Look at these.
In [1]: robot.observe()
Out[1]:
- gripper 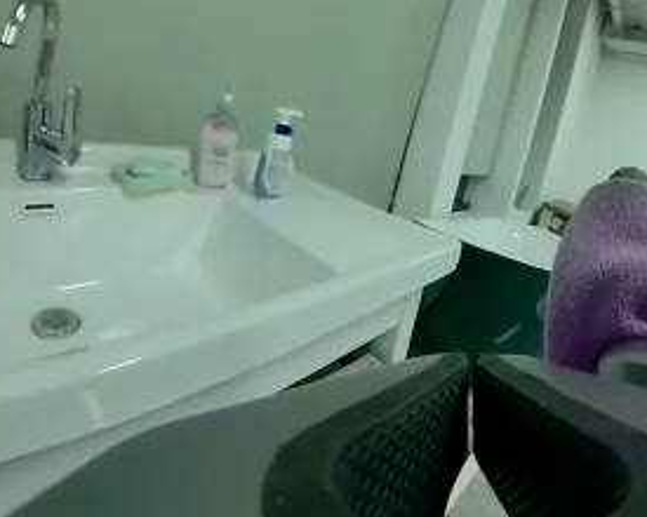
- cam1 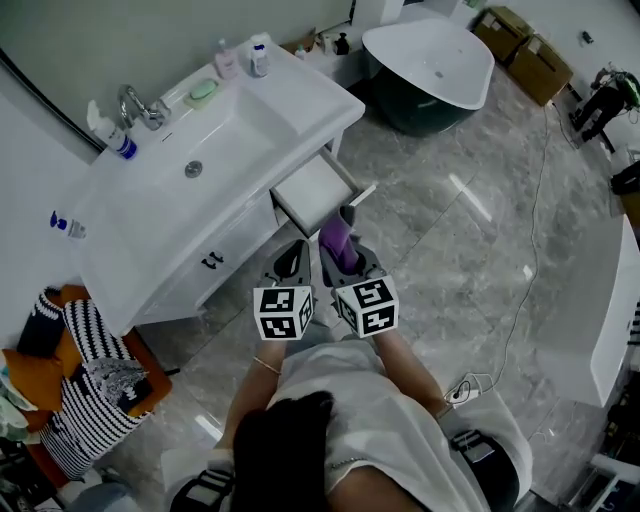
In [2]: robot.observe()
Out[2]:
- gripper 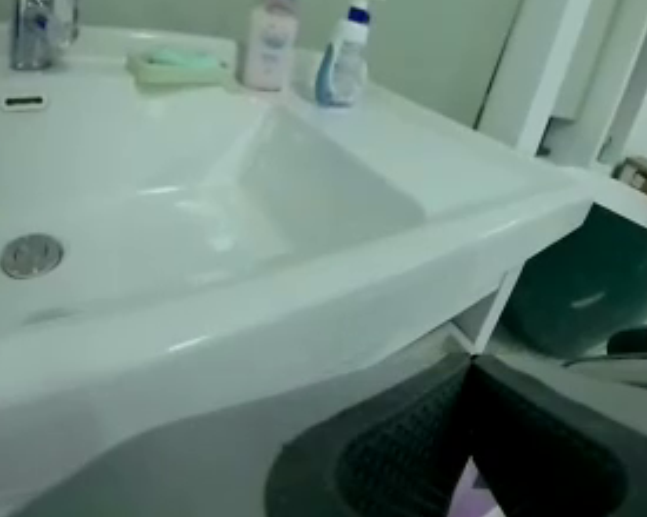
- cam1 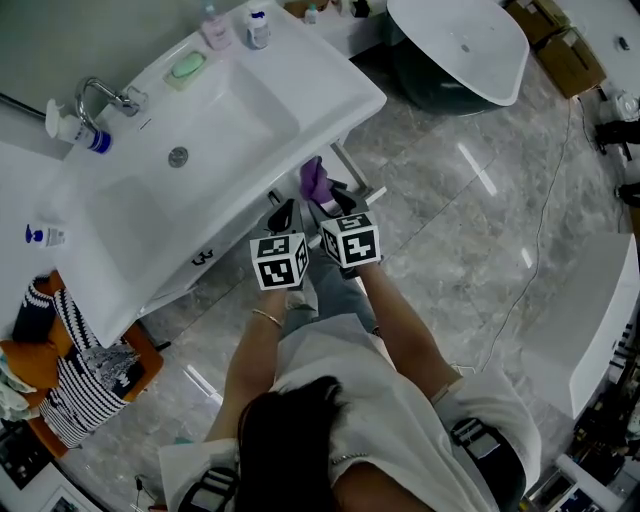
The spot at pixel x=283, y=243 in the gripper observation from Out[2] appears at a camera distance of 0.40 metres.
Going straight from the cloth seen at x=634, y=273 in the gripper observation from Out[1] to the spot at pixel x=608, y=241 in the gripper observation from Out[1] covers 0.02 metres.
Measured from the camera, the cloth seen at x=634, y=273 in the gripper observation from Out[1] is 0.08 metres away.
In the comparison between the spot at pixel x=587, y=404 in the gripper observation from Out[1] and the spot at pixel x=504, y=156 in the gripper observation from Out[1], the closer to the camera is the spot at pixel x=587, y=404 in the gripper observation from Out[1].
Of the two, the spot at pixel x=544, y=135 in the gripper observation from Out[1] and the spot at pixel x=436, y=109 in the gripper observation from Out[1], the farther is the spot at pixel x=544, y=135 in the gripper observation from Out[1].
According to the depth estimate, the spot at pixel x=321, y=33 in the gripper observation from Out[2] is 0.73 metres from the camera.
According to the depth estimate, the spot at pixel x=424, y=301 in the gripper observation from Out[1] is 1.31 metres from the camera.
